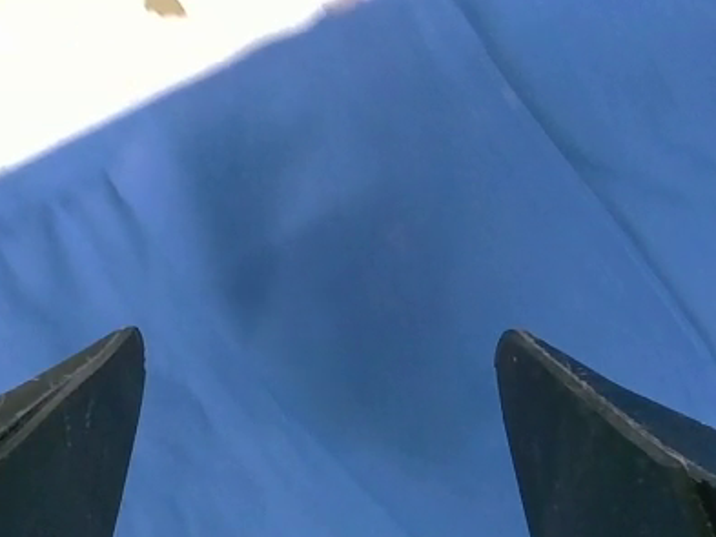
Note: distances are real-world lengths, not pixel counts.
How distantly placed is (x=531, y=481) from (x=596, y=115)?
133 mm

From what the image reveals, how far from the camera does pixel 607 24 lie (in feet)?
0.72

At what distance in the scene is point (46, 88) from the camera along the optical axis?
0.24 m

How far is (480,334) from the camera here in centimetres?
23.6

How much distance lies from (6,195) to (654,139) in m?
0.21

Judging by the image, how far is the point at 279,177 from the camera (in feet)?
0.77

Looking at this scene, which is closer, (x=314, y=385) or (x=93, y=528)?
(x=93, y=528)

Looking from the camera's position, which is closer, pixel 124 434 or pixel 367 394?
pixel 124 434

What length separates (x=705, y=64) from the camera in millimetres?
217

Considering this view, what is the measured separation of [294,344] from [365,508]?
0.06 m

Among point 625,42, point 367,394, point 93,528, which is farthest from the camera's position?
point 367,394

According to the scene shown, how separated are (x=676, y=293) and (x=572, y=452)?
5.43 inches

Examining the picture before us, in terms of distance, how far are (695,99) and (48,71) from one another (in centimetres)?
20.9

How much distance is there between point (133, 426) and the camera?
0.460 ft

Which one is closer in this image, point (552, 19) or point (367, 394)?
point (552, 19)

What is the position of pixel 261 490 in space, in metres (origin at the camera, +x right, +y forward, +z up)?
(-0.034, 0.250, -0.078)

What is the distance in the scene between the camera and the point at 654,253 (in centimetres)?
22.6

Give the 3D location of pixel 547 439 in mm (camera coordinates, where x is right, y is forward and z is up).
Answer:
(31, 118, -28)

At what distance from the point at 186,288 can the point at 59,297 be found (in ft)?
0.15

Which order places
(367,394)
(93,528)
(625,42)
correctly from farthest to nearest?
(367,394)
(625,42)
(93,528)

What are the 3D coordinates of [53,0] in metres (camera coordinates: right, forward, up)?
(-0.103, 0.235, 0.090)

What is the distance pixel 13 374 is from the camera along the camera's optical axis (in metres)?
0.25

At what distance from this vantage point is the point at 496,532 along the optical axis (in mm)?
244
